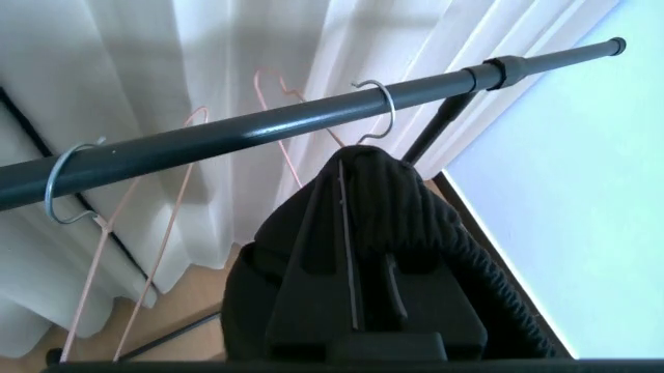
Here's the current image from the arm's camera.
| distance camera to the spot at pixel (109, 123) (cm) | 50.7 |
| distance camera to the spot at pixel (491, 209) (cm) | 159.5 |
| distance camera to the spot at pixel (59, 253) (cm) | 77.3 |
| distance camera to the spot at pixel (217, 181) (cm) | 80.0 |
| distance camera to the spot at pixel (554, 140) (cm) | 125.3 |
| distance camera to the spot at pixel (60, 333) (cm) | 108.9 |
